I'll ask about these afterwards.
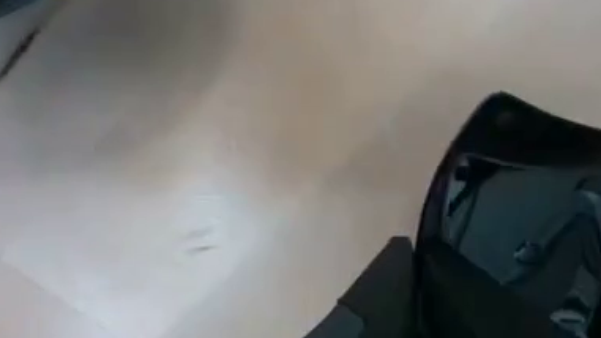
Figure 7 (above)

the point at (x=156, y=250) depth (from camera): 12.7 centimetres.
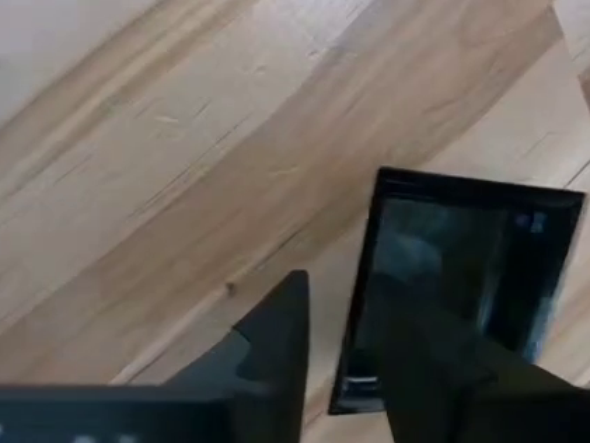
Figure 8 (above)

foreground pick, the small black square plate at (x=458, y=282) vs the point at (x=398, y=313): The point at (x=398, y=313).
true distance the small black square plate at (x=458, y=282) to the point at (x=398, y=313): 4.0 centimetres.
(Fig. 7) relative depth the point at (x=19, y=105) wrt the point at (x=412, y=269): 2.9 centimetres.
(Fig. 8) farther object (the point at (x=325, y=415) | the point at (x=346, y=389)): The point at (x=325, y=415).
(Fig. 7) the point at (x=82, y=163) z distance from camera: 12.0 centimetres.
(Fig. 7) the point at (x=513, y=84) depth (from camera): 11.5 centimetres.
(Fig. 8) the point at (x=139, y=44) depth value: 8.3 centimetres.
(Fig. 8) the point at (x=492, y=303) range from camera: 11.9 centimetres.
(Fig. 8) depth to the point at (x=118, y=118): 8.6 centimetres.
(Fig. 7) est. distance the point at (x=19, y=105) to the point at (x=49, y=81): 0.8 centimetres.
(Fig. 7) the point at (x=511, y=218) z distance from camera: 11.3 centimetres.
